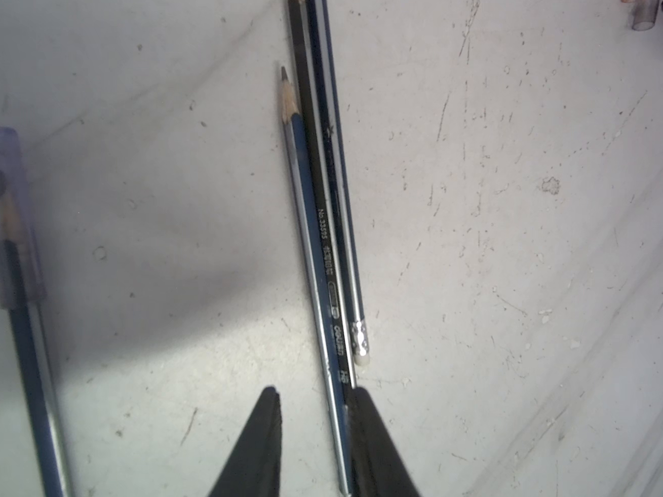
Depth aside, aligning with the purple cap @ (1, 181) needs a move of 8.8 cm to the left and 5.3 cm up.
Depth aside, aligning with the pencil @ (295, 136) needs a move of 0.9 cm to the left and 5.5 cm up.
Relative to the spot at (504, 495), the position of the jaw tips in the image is higher.
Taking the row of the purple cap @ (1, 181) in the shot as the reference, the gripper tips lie below it.
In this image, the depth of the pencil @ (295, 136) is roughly 12.5 cm.
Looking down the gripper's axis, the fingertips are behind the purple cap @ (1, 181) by 2.6 cm.
